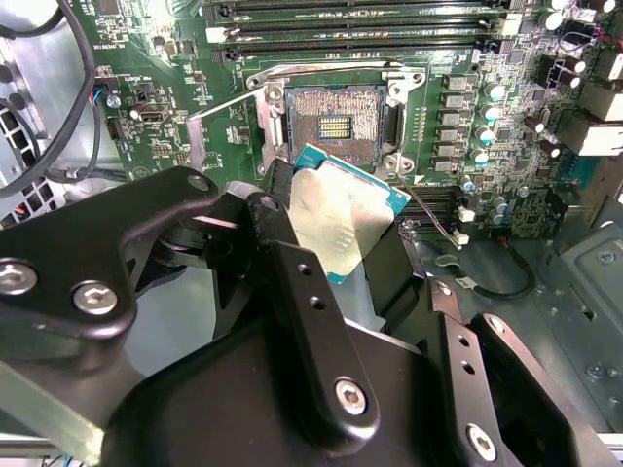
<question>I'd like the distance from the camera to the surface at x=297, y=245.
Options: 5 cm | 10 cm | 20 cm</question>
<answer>10 cm</answer>
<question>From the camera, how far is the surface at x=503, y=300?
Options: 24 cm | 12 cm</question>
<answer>24 cm</answer>
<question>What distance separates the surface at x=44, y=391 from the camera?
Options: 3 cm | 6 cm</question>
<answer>6 cm</answer>
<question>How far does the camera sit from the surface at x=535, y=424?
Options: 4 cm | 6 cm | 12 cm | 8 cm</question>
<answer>8 cm</answer>
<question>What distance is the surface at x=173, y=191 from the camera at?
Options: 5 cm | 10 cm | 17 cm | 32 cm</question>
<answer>10 cm</answer>
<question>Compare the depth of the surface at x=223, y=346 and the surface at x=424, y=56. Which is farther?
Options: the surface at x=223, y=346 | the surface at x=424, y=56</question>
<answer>the surface at x=424, y=56</answer>
